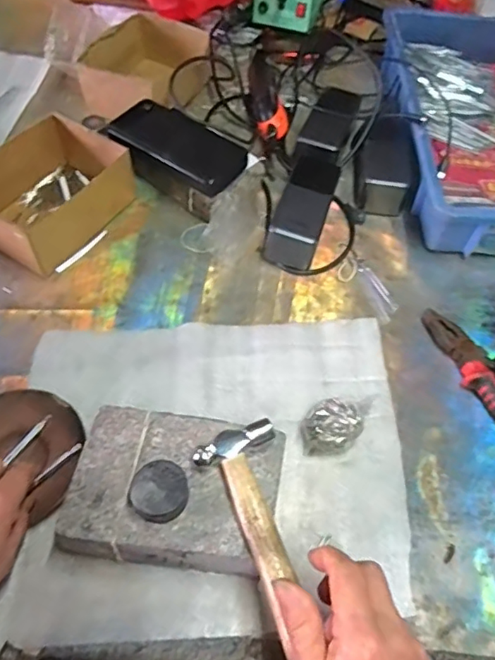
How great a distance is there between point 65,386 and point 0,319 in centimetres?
11.1

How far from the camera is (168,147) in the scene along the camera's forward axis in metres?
0.60

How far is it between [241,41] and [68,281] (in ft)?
1.68

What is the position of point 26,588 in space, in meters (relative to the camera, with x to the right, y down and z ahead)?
(-0.160, 0.188, 0.408)

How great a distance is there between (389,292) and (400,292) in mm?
12

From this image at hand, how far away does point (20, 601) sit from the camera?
0.40 metres

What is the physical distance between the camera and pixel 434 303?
57.8 centimetres

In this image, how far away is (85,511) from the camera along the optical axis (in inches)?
15.16

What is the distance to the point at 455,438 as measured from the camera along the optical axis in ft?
1.62

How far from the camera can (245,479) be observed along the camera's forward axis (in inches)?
15.13

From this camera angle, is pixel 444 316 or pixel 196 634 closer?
pixel 196 634

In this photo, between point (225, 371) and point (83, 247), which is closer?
point (225, 371)

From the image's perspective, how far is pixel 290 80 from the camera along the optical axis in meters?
0.77

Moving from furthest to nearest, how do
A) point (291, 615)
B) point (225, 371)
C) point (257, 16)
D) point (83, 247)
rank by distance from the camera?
point (257, 16), point (83, 247), point (225, 371), point (291, 615)

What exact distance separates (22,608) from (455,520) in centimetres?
34.0

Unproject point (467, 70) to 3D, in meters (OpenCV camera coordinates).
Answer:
(0.327, -0.387, 0.778)

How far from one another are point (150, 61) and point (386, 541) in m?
0.71

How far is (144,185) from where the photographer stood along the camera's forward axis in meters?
0.65

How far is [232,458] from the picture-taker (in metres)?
0.40

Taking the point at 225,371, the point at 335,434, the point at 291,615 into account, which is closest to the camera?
the point at 291,615

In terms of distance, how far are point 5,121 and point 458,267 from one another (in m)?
0.60

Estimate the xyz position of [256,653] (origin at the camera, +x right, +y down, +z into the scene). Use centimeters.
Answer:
(0.7, 22.5, 38.5)
